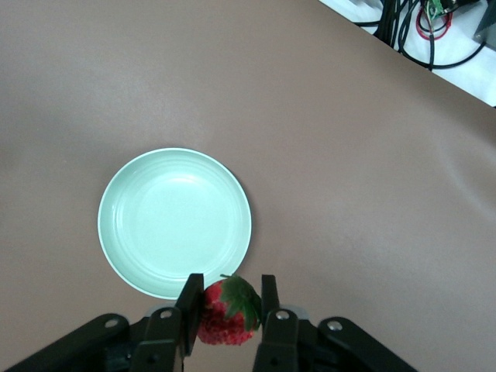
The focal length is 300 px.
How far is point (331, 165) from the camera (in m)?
0.416
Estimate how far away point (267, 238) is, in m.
0.419
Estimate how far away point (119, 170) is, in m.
0.382
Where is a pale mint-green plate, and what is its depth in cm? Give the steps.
Location: (174, 217)
Endpoints: (103, 249), (242, 192)
Size in pixels = √((242 - 103)² + (249 - 192)²) = 150 px
True size ≈ 19.6 cm
Depth = focal length · true size / size in pixels = 300 · 19.6 / 150 = 39.2 cm
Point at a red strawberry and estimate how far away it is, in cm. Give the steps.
Location: (231, 313)
Endpoints: (226, 344), (237, 275)
Size in pixels = √((237 - 226)² + (344 - 275)²) = 70 px
True size ≈ 3.1 cm
Depth = focal length · true size / size in pixels = 300 · 3.1 / 70 = 13.3 cm
